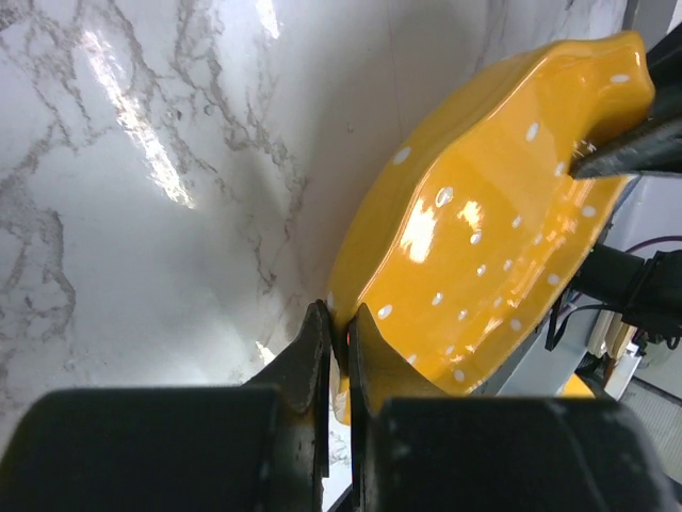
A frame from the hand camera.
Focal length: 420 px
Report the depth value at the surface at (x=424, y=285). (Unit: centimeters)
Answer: Roughly 18.0 centimeters
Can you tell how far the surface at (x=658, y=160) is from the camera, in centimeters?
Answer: Roughly 19.5 centimeters
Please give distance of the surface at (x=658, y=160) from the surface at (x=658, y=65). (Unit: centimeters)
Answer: Roughly 4.2 centimeters
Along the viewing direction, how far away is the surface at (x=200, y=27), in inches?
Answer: Roughly 4.1 inches
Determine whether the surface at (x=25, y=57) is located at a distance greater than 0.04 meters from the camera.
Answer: Yes
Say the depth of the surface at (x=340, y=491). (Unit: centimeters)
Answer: Roughly 9.4 centimeters
